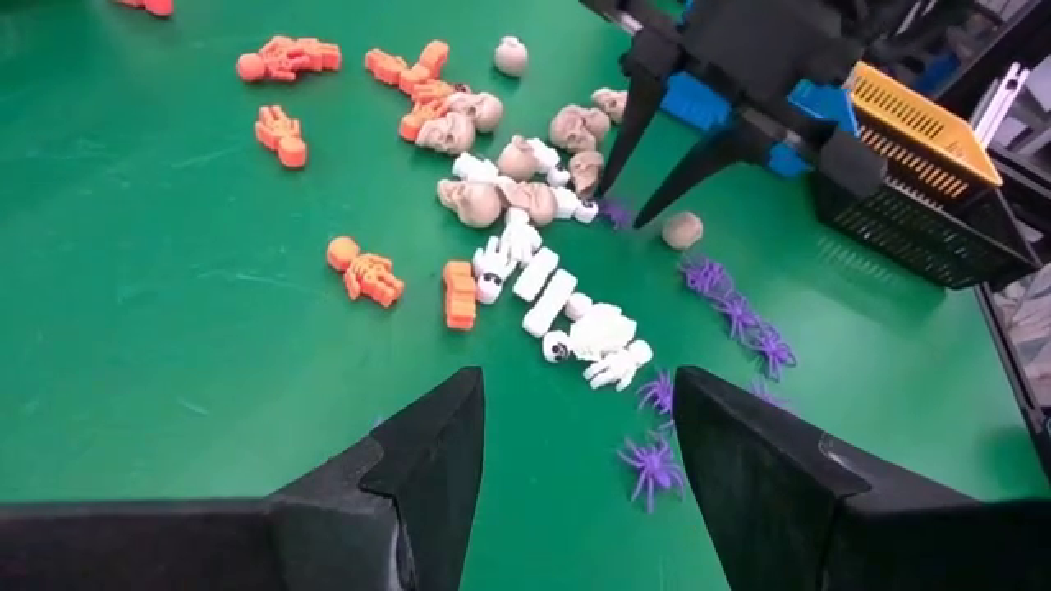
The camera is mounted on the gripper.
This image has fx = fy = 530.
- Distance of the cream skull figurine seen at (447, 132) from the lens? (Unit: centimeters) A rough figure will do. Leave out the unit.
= 26
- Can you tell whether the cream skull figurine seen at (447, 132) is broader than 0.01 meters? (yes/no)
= Yes.
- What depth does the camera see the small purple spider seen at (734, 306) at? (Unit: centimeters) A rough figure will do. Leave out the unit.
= 31
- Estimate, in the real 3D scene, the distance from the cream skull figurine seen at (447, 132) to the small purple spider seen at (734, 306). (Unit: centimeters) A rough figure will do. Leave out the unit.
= 19
